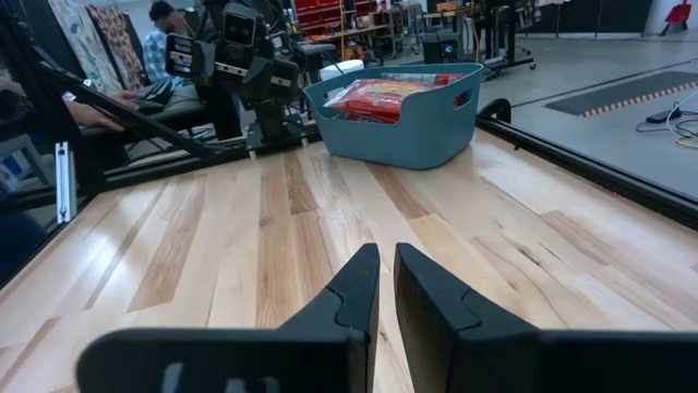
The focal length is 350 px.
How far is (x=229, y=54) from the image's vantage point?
52.3 centimetres

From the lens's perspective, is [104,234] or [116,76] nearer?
[104,234]

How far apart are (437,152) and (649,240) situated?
273 millimetres

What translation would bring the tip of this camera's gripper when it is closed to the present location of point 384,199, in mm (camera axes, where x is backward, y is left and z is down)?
(-365, -30, -19)

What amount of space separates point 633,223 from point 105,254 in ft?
2.047

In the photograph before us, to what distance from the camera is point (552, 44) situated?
6.065m

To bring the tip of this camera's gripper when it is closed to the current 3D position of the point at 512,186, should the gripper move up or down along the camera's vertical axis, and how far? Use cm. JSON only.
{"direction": "up", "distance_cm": 3.6}

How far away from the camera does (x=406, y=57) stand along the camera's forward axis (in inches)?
233.86

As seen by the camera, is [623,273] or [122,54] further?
[122,54]

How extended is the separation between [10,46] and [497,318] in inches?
31.63

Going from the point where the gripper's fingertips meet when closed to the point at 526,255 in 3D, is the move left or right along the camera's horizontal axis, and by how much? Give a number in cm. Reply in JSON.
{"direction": "right", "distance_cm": 15.1}

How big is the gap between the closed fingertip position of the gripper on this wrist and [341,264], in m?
0.262

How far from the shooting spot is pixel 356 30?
5.781m

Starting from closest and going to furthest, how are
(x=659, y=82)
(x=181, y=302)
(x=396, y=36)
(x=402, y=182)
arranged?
(x=181, y=302)
(x=402, y=182)
(x=659, y=82)
(x=396, y=36)

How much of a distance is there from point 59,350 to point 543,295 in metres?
0.432

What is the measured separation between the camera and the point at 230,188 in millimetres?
602

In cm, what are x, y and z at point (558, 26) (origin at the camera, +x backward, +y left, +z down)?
(-613.5, -359.8, -304.3)

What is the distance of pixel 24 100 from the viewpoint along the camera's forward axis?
0.638 metres

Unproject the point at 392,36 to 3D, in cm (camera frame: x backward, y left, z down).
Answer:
(-583.2, -62.9, -271.0)

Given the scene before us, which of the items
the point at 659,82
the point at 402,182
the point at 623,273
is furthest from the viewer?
the point at 659,82

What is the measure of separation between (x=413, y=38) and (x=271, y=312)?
6.330 m

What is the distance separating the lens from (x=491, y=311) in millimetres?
64

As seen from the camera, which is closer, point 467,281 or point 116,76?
point 467,281

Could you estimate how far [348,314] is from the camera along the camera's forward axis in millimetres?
63

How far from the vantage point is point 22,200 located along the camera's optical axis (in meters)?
0.669

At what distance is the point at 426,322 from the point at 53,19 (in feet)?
17.132

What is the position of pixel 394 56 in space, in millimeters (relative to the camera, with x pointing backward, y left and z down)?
(-6028, -687, -2461)
